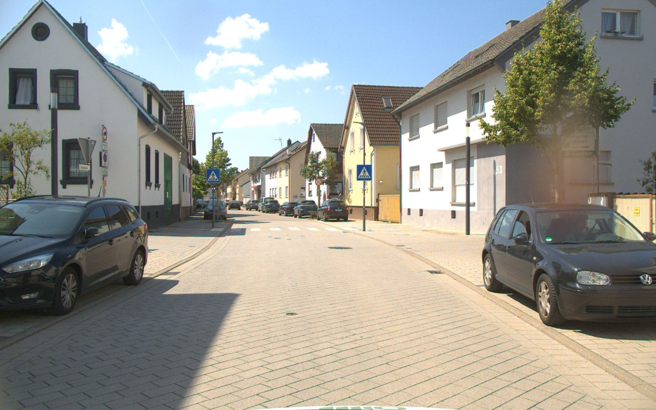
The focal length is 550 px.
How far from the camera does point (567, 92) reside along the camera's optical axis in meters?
15.4

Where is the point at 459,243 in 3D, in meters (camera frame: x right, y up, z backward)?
(4.18, -1.32, -18.29)

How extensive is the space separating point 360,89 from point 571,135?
2803 centimetres

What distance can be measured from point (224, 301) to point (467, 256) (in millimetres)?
8173

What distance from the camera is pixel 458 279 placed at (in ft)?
35.2

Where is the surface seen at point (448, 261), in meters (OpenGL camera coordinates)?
(2.79, -1.39, -13.36)

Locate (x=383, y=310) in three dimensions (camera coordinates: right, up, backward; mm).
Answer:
(687, -1431, -7617)

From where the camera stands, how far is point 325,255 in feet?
48.2

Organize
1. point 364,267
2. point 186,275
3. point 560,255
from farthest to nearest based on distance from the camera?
point 364,267, point 186,275, point 560,255

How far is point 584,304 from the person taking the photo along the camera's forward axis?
631 centimetres

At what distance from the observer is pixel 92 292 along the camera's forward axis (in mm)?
8058

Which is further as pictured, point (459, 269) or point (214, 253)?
point (214, 253)

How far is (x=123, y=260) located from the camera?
9.01 meters

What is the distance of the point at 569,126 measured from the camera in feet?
48.4

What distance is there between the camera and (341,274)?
1098 centimetres

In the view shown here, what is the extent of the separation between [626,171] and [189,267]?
18.4 m

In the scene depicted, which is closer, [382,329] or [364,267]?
[382,329]

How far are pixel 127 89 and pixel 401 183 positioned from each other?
17.2 m

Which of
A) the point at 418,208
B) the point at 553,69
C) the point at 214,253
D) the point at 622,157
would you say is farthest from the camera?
the point at 418,208

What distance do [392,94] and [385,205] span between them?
31.4ft

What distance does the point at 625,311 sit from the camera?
6229 millimetres

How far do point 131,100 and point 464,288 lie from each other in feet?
60.5

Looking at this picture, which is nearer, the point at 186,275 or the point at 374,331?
the point at 374,331
